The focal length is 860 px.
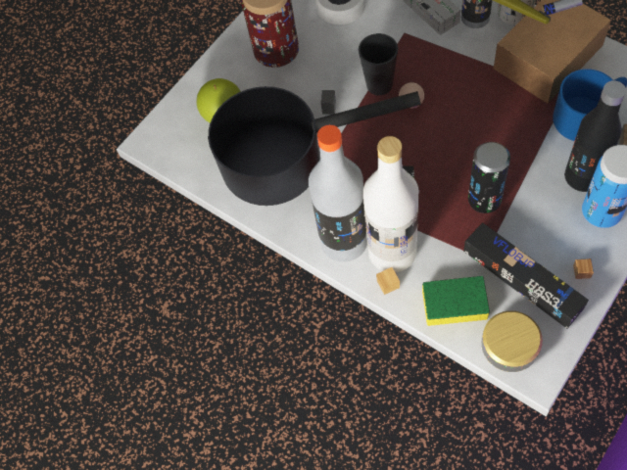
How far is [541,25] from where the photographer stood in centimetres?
142.4

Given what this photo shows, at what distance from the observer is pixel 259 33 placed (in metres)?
1.44

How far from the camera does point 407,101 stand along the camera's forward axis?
1.32 metres

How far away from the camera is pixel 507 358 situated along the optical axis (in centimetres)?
120.9

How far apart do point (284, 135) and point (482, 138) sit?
33.0cm

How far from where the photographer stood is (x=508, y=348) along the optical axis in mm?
1216

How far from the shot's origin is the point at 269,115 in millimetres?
1448

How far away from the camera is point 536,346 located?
1.21 meters

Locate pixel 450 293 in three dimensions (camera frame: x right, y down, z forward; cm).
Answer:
(20.2, 8.6, 126.6)

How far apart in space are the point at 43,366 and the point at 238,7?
4.261 ft

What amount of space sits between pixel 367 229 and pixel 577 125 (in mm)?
397

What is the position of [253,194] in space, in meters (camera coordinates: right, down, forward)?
(-0.095, -0.064, 1.364)

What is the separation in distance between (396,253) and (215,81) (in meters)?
0.44

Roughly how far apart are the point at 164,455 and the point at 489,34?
4.338 feet

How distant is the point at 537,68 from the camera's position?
4.549 ft

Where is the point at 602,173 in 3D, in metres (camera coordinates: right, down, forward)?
(0.413, -0.088, 1.217)

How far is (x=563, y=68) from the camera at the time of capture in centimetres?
138.2
